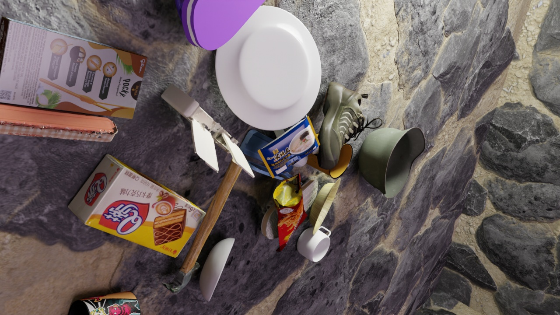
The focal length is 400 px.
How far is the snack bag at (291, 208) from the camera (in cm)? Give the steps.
Opposite edges: (298, 174), (278, 251)
Physical size parallel to the image plane ≈ 19.8 cm
Size in the image = sqrt((298 - 278)^2 + (251 - 174)^2) = 80 px
Depth = focal length * physical size / size in the image = 400 * 19.8 / 80 = 99.0 cm
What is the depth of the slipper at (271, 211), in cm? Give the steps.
Opposite edges: (261, 231), (317, 180)
Physical size parallel to the image plane ≈ 20.5 cm
Size in the image = sqrt((317 - 261)^2 + (231 - 180)^2) = 76 px
Depth = focal length * physical size / size in the image = 400 * 20.5 / 76 = 107.9 cm
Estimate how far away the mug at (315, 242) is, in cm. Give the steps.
Opposite edges: (312, 227), (312, 262)
Physical size parallel to the image plane ≈ 10.8 cm
Size in the image = 262 - 227 = 35 px
Depth = focal length * physical size / size in the image = 400 * 10.8 / 35 = 123.4 cm
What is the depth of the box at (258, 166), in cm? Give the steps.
Opposite edges: (248, 130), (284, 179)
Physical size parallel to the image plane ≈ 14.3 cm
Size in the image = sqrt((284 - 248)^2 + (179 - 130)^2) = 61 px
Depth = focal length * physical size / size in the image = 400 * 14.3 / 61 = 93.8 cm
